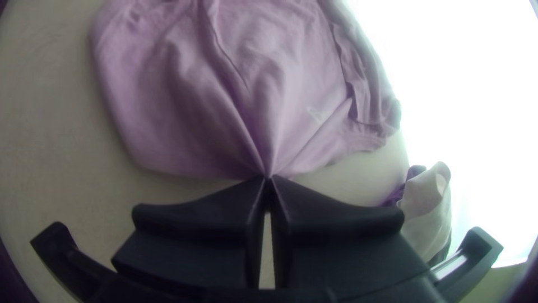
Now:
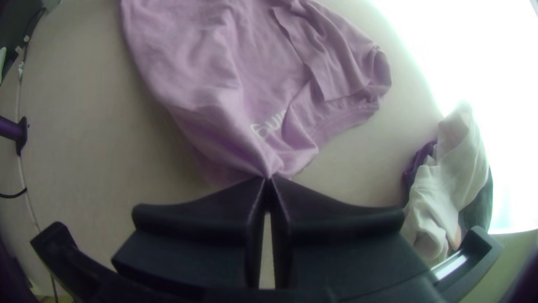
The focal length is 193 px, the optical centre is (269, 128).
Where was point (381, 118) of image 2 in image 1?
[344, 171]
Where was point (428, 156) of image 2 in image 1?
hidden
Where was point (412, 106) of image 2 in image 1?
[379, 153]
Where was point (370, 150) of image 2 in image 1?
hidden
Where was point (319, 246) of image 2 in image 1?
on the gripper
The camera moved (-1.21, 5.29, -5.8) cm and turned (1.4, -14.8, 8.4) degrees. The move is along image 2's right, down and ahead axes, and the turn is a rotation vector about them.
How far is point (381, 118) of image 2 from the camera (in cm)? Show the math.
In image 1: (344, 171)
Lens distortion: too large to triangulate
Depth by eye ≈ 23.9 cm
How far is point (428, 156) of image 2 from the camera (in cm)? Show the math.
In image 1: hidden, so can't triangulate
Depth by eye ≈ 20.7 cm
